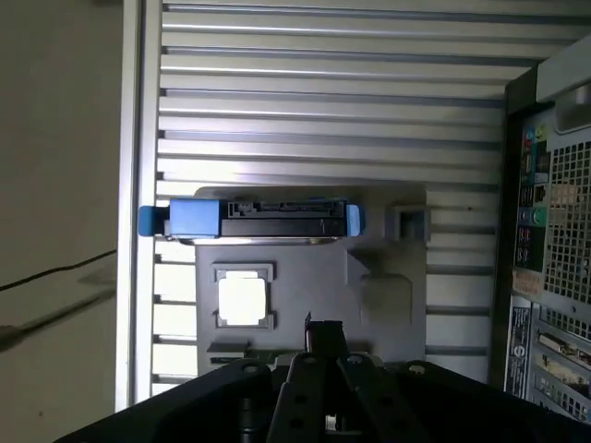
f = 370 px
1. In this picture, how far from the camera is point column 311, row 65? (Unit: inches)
Depth: 13.4 in.
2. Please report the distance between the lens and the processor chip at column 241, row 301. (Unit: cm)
Looks like 32.7 cm.
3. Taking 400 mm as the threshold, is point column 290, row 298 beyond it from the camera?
no
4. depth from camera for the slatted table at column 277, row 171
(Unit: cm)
That's 34.4 cm.
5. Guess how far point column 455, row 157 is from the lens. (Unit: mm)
It's 340 mm away.
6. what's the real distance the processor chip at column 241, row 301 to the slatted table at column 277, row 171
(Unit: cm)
Looks like 12.4 cm.
